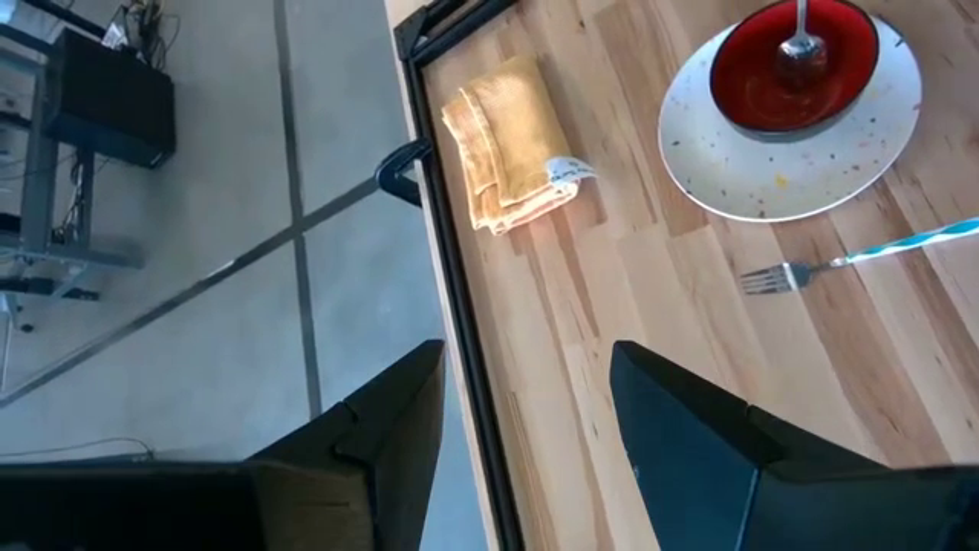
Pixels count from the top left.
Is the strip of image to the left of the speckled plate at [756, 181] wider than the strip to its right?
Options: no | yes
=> yes
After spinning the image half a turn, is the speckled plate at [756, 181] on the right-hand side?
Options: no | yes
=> no
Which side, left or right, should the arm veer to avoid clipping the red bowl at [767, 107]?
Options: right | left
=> left
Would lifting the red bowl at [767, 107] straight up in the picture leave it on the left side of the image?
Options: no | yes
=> no
